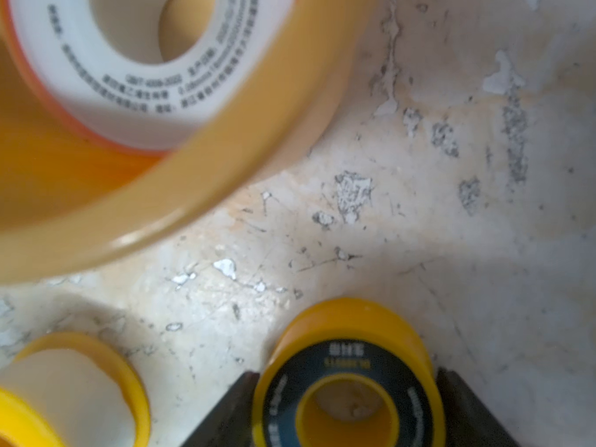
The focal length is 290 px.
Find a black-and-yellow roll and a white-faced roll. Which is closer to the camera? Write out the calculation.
Black-and-yellow roll: at (348, 410), depth ≈ 9.7 cm
White-faced roll: at (82, 16), depth ≈ 6.6 cm
Compare the depths: 6.6 < 9.7
Answer: white-faced roll
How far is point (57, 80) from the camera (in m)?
0.07
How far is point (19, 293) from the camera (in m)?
0.10
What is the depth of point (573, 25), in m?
0.08
